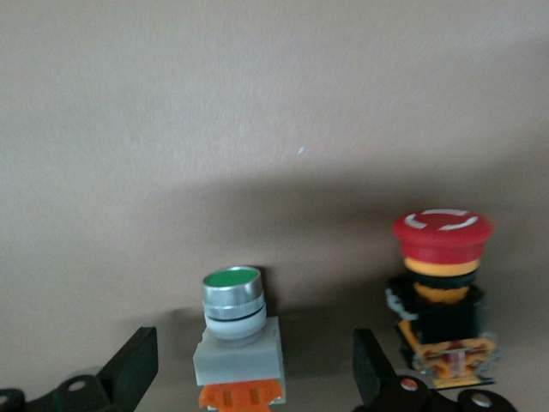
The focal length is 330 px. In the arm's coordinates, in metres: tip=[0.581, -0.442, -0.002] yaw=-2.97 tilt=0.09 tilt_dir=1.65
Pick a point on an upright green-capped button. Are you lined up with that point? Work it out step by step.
Upright green-capped button: at (232, 330)
Spot straight below the gripper: (256, 335)
Gap right in the picture: about -0.009 m
Gap up in the picture: about 0.013 m
Picture right, in the arm's axes = (cos(yaw), sin(yaw)) = (cos(-2.97), sin(-2.97)) = (-0.985, -0.171)
Picture up, in the arm's axes = (-sin(yaw), cos(yaw)) = (0.171, -0.985)
Move = gap right * picture right + gap up * picture up = -0.009 * (-0.985, -0.171) + 0.013 * (0.171, -0.985) = (0.011, -0.011) m
Target = tip + move = (0.581, -0.442) + (0.011, -0.011) = (0.592, -0.453) m
Distance to move = sqrt(0.011^2 + (-0.011)^2) = 0.016 m
Lined up (within 0.02 m)? 0.016 < 0.02, so yes
